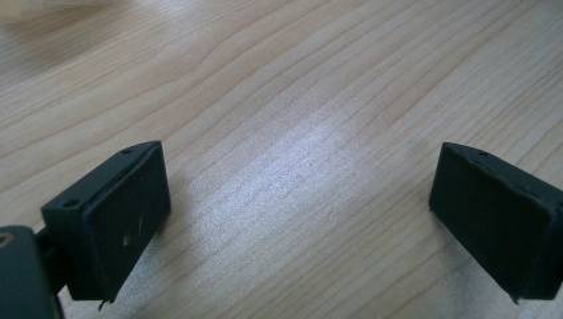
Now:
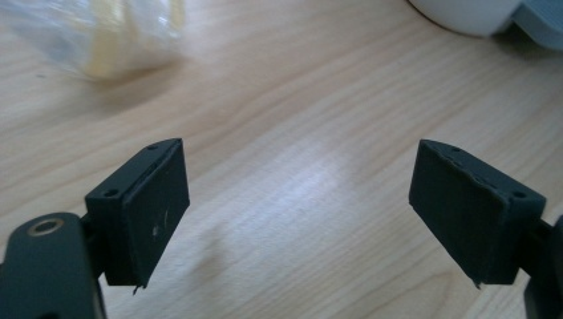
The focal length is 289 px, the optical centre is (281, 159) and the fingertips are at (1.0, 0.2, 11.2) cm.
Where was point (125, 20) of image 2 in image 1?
out of view
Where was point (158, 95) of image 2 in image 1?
[102, 41]
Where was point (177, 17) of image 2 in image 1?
out of view
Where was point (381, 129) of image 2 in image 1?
[398, 63]
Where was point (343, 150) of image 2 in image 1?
[350, 94]
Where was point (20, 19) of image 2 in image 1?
out of view
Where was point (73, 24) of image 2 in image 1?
out of view
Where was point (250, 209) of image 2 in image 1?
[232, 180]
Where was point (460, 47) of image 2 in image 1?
out of view
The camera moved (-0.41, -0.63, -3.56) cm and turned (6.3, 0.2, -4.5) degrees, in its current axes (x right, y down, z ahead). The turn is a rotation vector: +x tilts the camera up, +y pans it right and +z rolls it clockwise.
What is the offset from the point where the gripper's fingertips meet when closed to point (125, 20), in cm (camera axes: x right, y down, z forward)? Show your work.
Same point in image 1: out of view, so can't triangulate
Depth by eye ≈ 13.8 cm
Right of the camera = (x - centre x) * depth / focal length = (125 - 281) * 13.8 / 289 = -7.4 cm
Down from the camera = (y - centre y) * depth / focal length = (20 - 159) * 13.8 / 289 = -6.6 cm
From the fingertips = (right, down, depth) - fingertips = (-7.4, -6.6, 13.8) - (1.0, 0.2, 11.2) = (-8.4, -6.8, 2.6) cm
Between the fingers? no
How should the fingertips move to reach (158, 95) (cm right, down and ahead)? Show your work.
Same point in image 1: (102, 41)
Lens distortion: small
With the camera's turn undone = (102, 41) rotated by (-6.3, -0.2, 4.5) degrees = (116, 63)
Parallax in x = 116 - 158 = -42 px
Pixels from centre = 116 - 281 = -165 px
Depth = (focal length * move right - pixels from centre * move ahead) / parallax = (289 * (-0.41) - (-165) * (-3.56)) / (-42) = (-118.49 - 587.4) / (-42) = -705.89 / (-42) = 16.8 cm
Right of the camera = (x - centre x) * depth / focal length = (158 - 281) * 16.8 / 289 = -7.2 cm
Down from the camera = (y - centre y) * depth / focal length = (95 - 159) * 16.8 / 289 = -3.7 cm
From the fingertips = (right, down, depth) - fingertips = (-7.2, -3.7, 16.8) - (1.0, 0.2, 11.2) = (-8.2, -3.9, 5.6) cm
Between the fingers? no
